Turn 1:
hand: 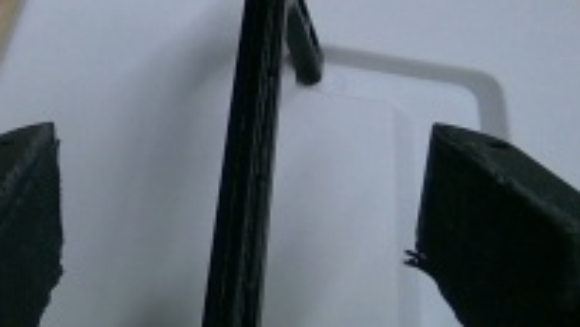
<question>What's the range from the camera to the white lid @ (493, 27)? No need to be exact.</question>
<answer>20 centimeters</answer>
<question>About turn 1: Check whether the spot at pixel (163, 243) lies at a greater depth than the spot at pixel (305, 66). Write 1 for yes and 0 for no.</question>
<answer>0</answer>
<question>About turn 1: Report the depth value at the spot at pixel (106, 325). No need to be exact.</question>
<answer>14 centimeters</answer>
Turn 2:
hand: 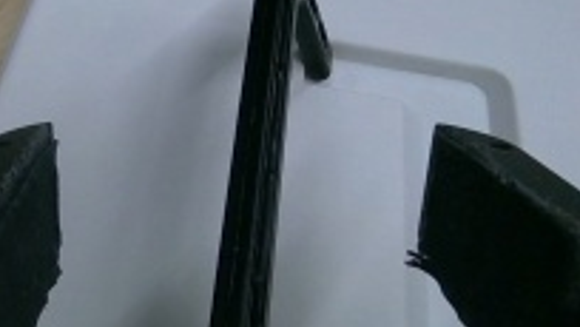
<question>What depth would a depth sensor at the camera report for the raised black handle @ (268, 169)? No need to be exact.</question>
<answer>12 centimeters</answer>
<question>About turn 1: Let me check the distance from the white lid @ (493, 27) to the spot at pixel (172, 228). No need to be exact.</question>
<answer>12 centimeters</answer>
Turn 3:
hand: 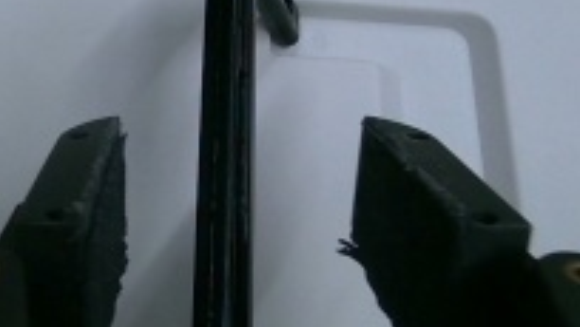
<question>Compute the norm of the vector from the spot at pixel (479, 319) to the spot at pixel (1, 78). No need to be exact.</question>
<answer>12 centimeters</answer>
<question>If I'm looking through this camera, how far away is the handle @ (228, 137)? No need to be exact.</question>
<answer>11 centimeters</answer>
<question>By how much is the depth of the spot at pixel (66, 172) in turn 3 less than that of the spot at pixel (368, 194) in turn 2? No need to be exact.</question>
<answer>8 centimeters</answer>
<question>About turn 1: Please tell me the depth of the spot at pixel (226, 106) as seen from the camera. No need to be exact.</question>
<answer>17 centimeters</answer>
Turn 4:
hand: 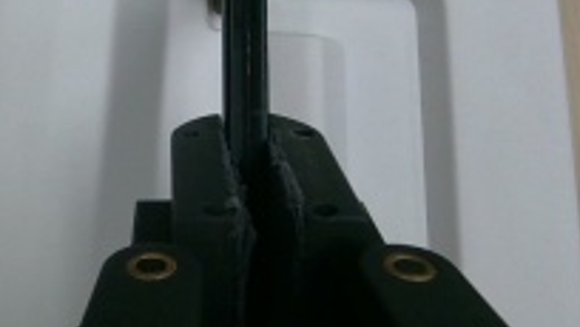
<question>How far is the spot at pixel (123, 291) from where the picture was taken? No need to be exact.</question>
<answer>7 centimeters</answer>
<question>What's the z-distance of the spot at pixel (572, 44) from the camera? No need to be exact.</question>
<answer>39 centimeters</answer>
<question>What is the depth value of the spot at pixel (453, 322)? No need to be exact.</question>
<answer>7 centimeters</answer>
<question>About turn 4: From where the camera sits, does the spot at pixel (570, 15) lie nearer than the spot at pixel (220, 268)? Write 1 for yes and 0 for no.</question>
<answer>0</answer>
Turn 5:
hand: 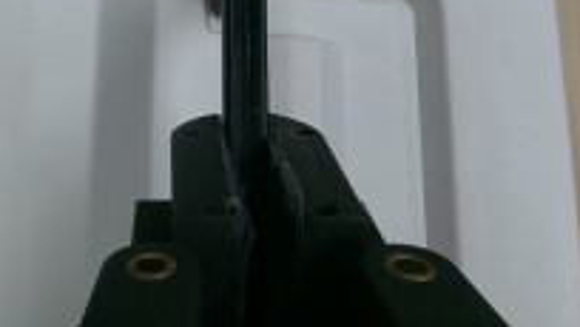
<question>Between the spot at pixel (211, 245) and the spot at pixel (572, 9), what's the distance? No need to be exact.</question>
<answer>34 centimeters</answer>
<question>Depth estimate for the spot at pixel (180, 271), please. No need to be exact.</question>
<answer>7 centimeters</answer>
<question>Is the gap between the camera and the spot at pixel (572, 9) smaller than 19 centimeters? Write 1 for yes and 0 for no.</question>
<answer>0</answer>
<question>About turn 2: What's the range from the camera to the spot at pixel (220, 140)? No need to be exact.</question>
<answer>16 centimeters</answer>
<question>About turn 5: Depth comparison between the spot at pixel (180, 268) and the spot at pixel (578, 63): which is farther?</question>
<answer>the spot at pixel (578, 63)</answer>
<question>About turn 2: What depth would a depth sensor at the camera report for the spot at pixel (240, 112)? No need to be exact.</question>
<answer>12 centimeters</answer>
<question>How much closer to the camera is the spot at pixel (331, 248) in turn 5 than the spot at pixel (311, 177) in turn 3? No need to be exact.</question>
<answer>7 centimeters</answer>
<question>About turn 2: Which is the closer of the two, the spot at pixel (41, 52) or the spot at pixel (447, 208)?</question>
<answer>the spot at pixel (447, 208)</answer>
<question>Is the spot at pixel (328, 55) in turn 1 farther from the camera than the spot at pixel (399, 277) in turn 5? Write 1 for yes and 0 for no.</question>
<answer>1</answer>
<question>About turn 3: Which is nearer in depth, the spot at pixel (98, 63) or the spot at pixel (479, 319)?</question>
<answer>the spot at pixel (479, 319)</answer>
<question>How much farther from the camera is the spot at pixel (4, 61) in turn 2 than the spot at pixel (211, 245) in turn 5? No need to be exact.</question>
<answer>9 centimeters</answer>
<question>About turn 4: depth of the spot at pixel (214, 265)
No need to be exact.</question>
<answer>8 centimeters</answer>
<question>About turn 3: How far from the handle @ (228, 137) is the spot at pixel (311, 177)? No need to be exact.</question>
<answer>5 centimeters</answer>
